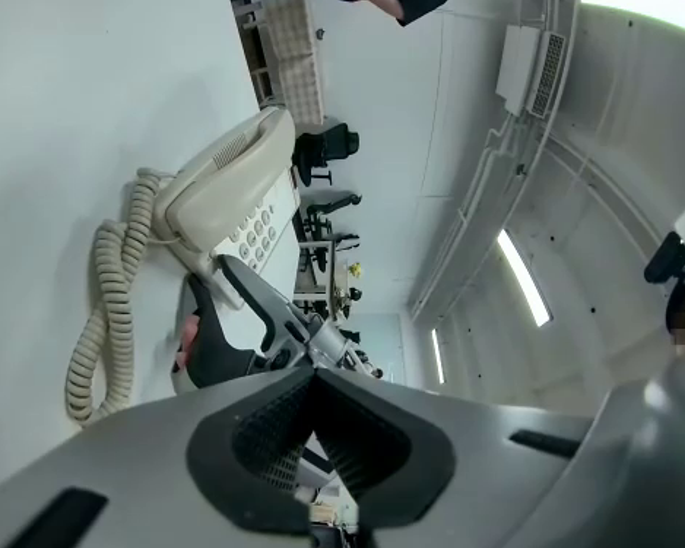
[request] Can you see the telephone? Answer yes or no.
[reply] yes
